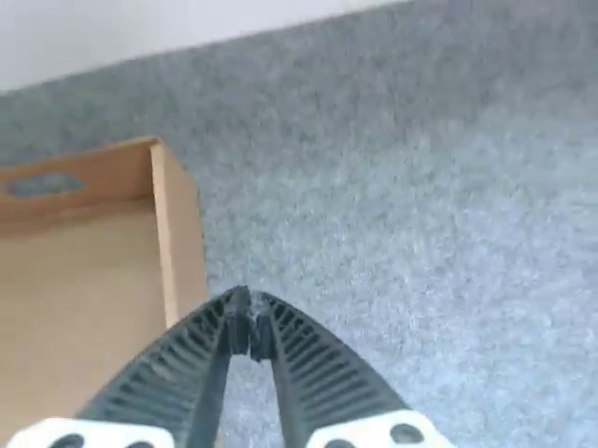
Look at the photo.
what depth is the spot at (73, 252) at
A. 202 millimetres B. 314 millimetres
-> B
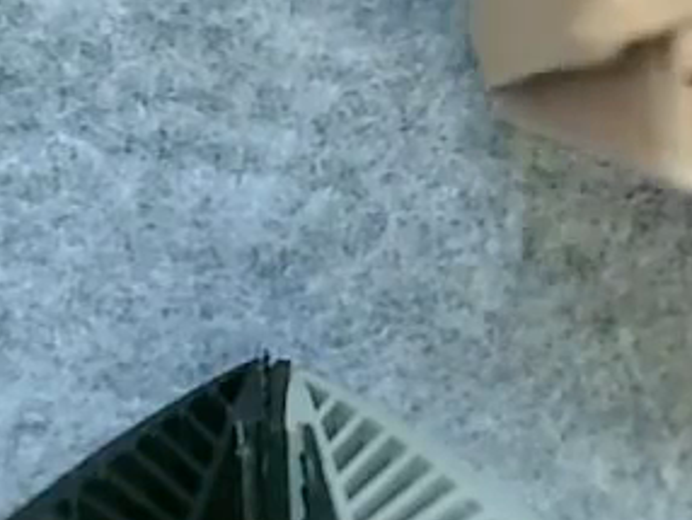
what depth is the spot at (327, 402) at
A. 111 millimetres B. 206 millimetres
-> A
